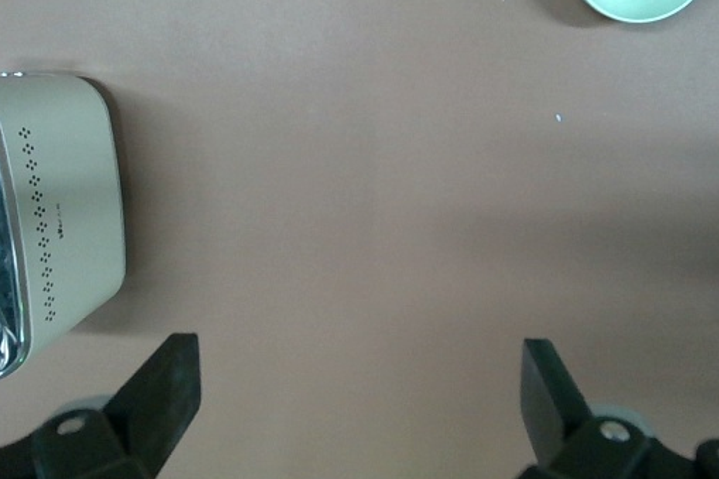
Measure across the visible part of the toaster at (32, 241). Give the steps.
Actual size ≈ 24.7 cm
Edges: (32, 74), (32, 353)
Apparent size = 353 - 74 = 279 px
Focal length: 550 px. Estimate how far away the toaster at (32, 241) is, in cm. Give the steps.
Depth = focal length × actual size / apparent size = 550 × 24.7 / 279 = 48.7 cm
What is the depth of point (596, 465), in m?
0.10
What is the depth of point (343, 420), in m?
0.64
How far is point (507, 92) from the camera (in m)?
0.57
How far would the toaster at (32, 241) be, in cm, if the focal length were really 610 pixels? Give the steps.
Depth = focal length × actual size / apparent size = 610 × 24.7 / 279 = 54.0 cm
